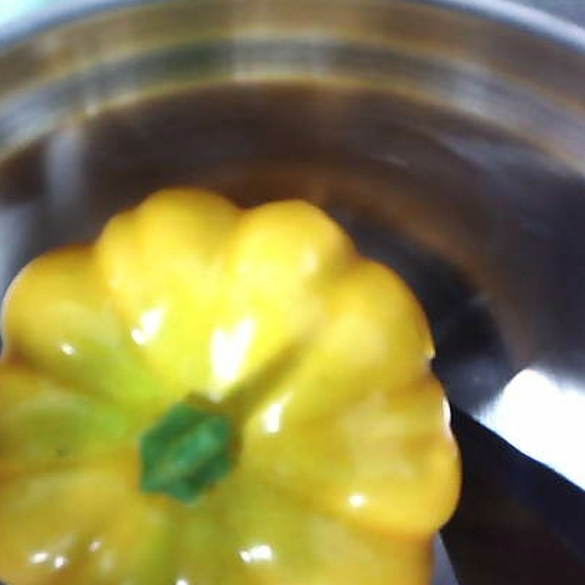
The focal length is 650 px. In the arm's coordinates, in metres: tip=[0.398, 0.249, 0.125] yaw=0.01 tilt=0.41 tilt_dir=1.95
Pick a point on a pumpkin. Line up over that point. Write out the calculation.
Pumpkin: pixel (213, 424)
Spot straight below the gripper: (214, 419)
Error right in the picture ≈ 0.006 m
Error up in the picture ≈ 0.009 m
Picture right, in the arm's axes = (cos(yaw), sin(yaw)) = (cos(0.01), sin(0.01)) = (1.000, 0.010)
Picture up, in the arm's axes = (-sin(yaw), cos(yaw)) = (-0.010, 1.000)
Move = error right × picture right + error up × picture up = 0.006 × (1.000, 0.010) + 0.009 × (-0.010, 1.000) = (0.006, 0.009) m
Goal = tip + move = (0.398, 0.249) + (0.006, 0.009) = (0.404, 0.258) m
Distance to move = √(0.006² + 0.009²) = 0.011 m
Lined up to begin with (within 0.02 m)? 0.011 < 0.02, so yes
